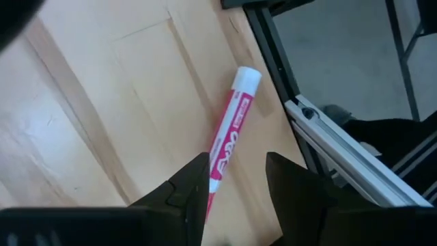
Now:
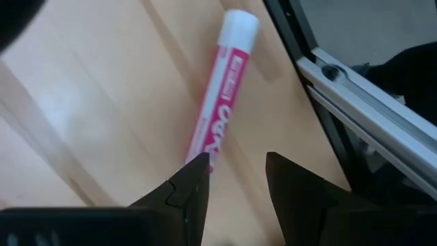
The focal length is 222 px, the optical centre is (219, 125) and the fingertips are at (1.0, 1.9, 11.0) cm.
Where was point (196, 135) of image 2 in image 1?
[212, 151]
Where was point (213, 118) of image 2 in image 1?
[225, 140]
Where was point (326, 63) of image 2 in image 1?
[305, 106]
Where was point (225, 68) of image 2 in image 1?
[237, 106]
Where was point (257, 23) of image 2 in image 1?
[260, 77]
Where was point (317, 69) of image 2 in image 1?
[299, 109]
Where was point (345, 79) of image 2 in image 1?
[318, 119]
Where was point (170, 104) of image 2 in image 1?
[193, 127]
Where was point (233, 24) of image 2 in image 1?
[244, 76]
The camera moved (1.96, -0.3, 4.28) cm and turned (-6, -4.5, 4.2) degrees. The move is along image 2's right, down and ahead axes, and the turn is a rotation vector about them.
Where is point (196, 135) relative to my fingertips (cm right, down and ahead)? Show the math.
In image 1: (212, 151)
Lens distortion: small
Without the rotation = (212, 151) rotated by (6, 4.5, -4.2) degrees = (230, 127)
Parallax in x = 230 - 196 = 34 px
Pixels from centre = 230 - 219 = 11 px
Depth = (focal length * move right - pixels from centre * move ahead) / parallax = (222 * 1.96 - 11 * 4.28) / 34 = (435.12 - 47.08) / 34 = 388.04 / 34 = 11.4 cm
Right of the camera = (x - centre x) * depth / focal length = (196 - 219) * 11.4 / 222 = -1.2 cm
Down from the camera = (y - centre y) * depth / focal length = (135 - 125) * 11.4 / 222 = 0.5 cm
From the fingertips = (right, down, depth) - fingertips = (-1.2, 0.5, 11.4) - (1.0, 1.9, 11.0) = (-2.2, -1.4, 0.4) cm
Is that point where the fingertips would close? maybe
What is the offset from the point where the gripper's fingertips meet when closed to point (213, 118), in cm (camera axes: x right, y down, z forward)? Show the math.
In image 1: (225, 140)
Lens distortion: small
Without the rotation = (225, 140) rotated by (6, 4.5, -4.2) degrees = (243, 116)
Parallax in x = 243 - 213 = 30 px
Pixels from centre = 243 - 219 = 24 px
Depth = (focal length * move right - pixels from centre * move ahead) / parallax = (222 * 1.96 - 24 * 4.28) / 30 = (435.12 - 102.72) / 30 = 332.4 / 30 = 11.1 cm
Right of the camera = (x - centre x) * depth / focal length = (213 - 219) * 11.1 / 222 = -0.3 cm
Down from the camera = (y - centre y) * depth / focal length = (118 - 125) * 11.1 / 222 = -0.4 cm
From the fingertips = (right, down, depth) - fingertips = (-0.3, -0.4, 11.1) - (1.0, 1.9, 11.0) = (-1.3, -2.3, 0.1) cm
Is that point where the fingertips would close? no
